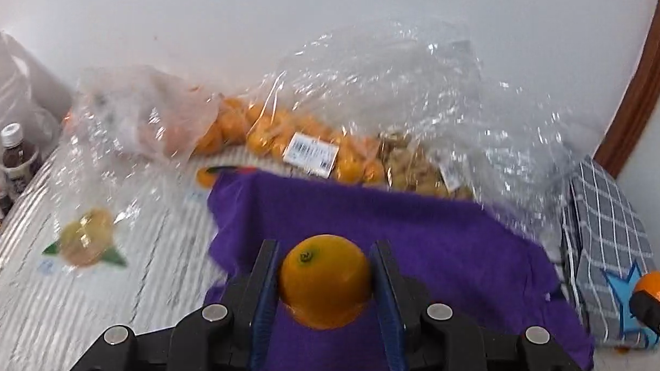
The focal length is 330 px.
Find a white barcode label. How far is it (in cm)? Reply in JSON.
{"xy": [308, 154], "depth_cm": 38.4}
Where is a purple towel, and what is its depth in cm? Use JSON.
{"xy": [473, 266], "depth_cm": 31.7}
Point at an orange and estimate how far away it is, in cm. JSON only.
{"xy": [326, 290], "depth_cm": 10.1}
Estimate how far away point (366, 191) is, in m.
0.336
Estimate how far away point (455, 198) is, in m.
0.358
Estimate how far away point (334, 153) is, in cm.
38.3
